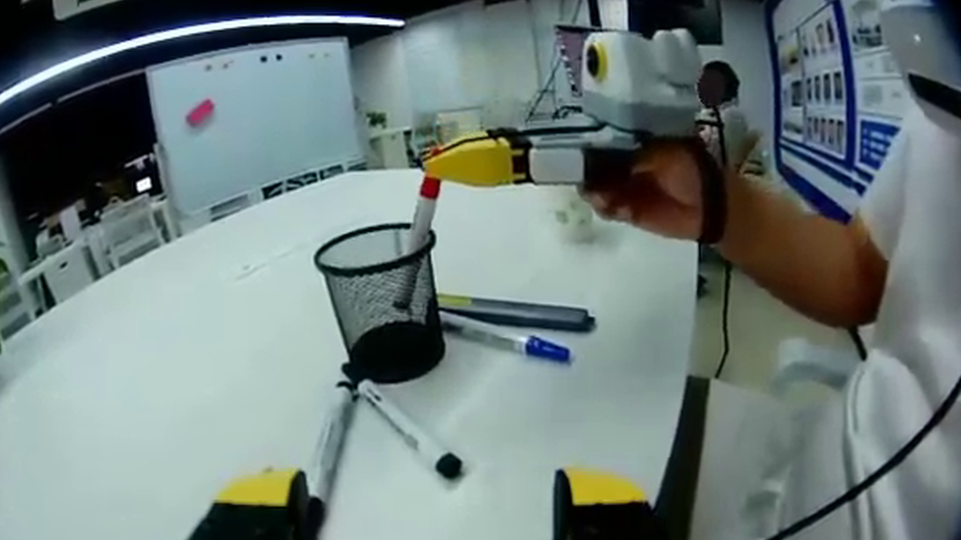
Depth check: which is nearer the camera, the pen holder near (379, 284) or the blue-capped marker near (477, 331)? pen holder
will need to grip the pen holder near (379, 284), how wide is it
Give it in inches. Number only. 2.9
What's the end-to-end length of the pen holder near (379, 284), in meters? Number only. 0.125
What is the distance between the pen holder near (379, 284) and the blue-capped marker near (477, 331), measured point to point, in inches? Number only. 4.3
